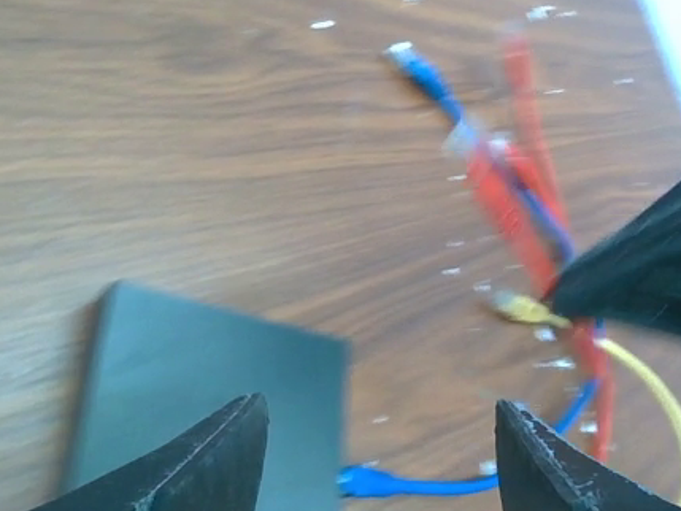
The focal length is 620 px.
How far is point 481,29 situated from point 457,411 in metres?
0.296

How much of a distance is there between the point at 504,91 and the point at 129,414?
1.181 feet

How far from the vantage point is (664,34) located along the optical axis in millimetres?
715

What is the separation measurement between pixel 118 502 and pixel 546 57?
517mm

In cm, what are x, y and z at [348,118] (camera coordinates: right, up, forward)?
(0.5, 7.6, 35.4)

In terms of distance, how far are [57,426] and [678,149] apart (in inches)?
24.98

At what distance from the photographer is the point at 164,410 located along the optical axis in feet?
0.707

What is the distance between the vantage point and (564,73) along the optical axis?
0.527m

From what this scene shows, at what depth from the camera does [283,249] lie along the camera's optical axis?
298mm

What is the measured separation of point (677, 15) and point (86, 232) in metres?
0.764

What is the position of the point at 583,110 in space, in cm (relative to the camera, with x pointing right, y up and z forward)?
(21.1, 12.6, 52.6)

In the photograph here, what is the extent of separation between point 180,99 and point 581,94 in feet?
1.236

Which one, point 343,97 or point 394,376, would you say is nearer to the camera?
point 394,376

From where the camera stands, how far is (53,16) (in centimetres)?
27.5

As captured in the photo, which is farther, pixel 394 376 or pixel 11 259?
pixel 394 376

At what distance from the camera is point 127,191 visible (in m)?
0.265

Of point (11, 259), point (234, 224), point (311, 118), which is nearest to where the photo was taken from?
point (11, 259)

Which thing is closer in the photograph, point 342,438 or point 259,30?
point 342,438

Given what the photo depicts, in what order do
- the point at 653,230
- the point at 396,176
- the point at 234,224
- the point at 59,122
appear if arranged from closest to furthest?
the point at 653,230, the point at 59,122, the point at 234,224, the point at 396,176

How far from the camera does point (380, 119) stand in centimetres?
36.8

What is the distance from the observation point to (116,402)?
208 millimetres

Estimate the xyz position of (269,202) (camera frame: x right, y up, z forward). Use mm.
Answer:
(-33, 25, 302)

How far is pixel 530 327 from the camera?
0.383 metres
